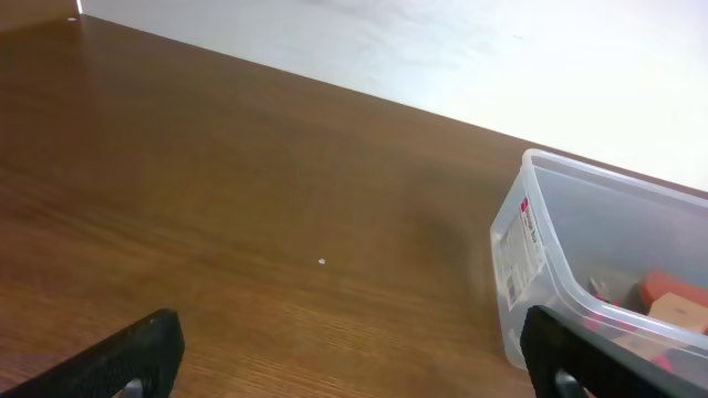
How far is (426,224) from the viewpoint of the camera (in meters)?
0.378

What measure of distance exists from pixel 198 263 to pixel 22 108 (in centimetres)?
29.2

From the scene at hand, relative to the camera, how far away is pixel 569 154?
60.2 centimetres

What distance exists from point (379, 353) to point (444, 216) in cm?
18.5

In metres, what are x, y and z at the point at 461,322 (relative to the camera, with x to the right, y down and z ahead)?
(0.088, 0.100, 0.294)

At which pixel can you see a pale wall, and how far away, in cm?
[499,55], 53.7 cm

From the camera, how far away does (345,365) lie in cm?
24.6

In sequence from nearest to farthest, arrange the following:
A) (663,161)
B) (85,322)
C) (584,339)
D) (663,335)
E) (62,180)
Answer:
(584,339), (663,335), (85,322), (62,180), (663,161)

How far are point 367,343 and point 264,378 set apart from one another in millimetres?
75

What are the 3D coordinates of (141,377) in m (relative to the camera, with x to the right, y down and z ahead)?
(-0.047, 0.040, 0.079)

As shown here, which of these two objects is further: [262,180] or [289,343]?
[262,180]

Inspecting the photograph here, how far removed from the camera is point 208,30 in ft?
1.929

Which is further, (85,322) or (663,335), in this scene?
(85,322)

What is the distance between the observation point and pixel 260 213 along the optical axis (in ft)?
1.111

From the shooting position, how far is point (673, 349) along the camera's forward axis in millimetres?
204

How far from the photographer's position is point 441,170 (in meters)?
0.468

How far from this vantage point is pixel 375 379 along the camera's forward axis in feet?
0.796

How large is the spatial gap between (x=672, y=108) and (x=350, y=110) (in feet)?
1.603
